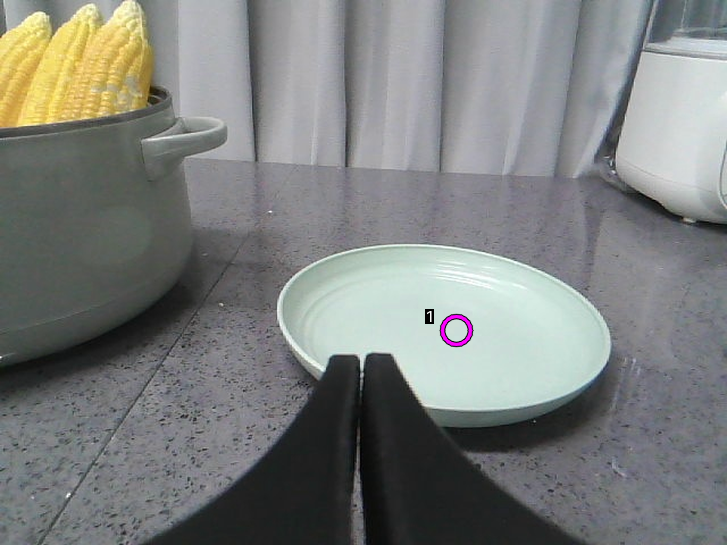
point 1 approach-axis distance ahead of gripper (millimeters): 220
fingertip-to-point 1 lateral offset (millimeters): right: 63
